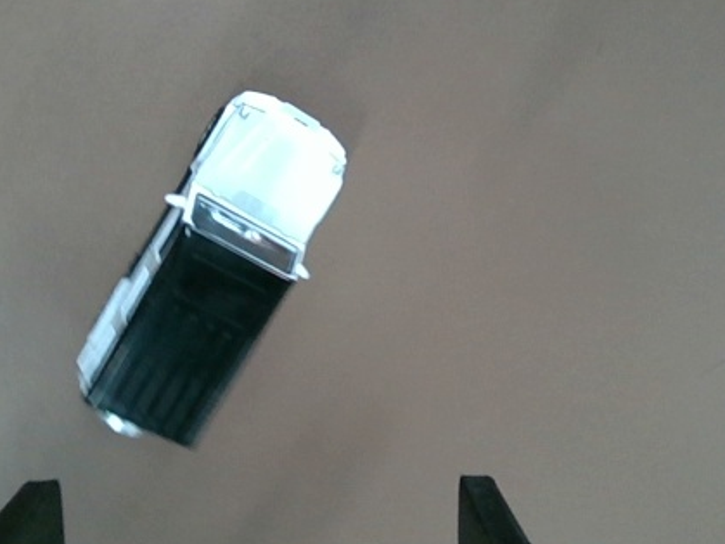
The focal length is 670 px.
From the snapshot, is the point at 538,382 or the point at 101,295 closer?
the point at 101,295

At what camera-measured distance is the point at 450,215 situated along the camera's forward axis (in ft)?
0.956

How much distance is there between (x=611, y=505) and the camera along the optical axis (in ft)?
1.183

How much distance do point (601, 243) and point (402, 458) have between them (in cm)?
13.5

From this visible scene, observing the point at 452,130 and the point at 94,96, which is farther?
the point at 452,130

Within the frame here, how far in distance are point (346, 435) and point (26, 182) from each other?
0.173 m

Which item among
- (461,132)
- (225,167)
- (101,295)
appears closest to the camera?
(225,167)

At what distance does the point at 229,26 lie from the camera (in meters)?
0.246

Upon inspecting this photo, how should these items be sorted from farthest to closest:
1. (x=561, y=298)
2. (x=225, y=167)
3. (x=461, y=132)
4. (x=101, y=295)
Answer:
(x=561, y=298), (x=461, y=132), (x=101, y=295), (x=225, y=167)

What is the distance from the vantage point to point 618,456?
1.158ft

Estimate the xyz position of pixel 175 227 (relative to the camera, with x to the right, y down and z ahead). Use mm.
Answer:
(-63, -15, 222)

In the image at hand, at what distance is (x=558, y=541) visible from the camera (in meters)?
0.358

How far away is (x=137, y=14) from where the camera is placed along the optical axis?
236 mm

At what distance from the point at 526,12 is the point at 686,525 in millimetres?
283

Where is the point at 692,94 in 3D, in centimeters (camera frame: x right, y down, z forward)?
(14.7, -8.0, 30.7)

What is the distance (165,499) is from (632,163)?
10.05 inches

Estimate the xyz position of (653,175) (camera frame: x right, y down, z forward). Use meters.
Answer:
(0.131, -0.044, 0.313)

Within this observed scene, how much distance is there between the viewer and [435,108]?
276 mm

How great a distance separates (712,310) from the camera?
0.343 metres

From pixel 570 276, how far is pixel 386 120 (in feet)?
0.375

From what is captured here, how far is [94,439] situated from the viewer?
276mm

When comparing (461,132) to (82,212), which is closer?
(82,212)
